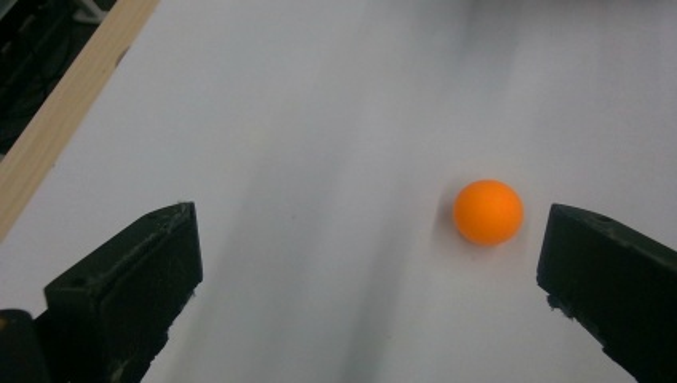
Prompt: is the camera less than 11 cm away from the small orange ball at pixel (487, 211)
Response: no

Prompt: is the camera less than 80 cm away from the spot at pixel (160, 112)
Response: yes

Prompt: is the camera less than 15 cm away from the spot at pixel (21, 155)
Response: no

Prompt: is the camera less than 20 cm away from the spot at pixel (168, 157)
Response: no

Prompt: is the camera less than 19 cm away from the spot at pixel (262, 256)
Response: no

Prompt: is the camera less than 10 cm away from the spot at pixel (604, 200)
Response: no

